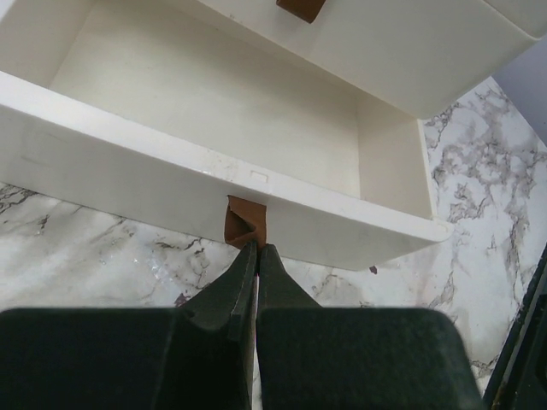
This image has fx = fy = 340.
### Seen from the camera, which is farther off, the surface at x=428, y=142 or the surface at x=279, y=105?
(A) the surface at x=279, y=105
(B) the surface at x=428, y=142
B

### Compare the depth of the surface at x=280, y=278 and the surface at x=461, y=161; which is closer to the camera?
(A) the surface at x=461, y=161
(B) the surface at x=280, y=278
B

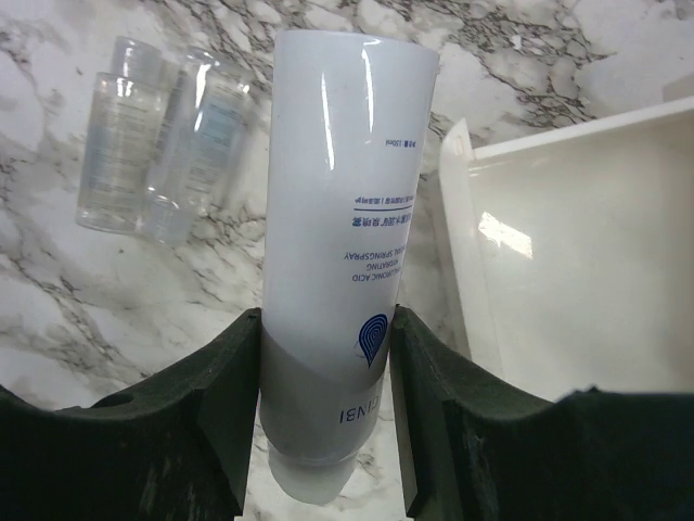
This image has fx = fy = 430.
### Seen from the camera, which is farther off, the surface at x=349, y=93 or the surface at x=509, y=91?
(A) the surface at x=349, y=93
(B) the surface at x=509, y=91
B

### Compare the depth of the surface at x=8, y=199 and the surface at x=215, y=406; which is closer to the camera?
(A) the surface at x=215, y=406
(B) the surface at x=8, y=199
A

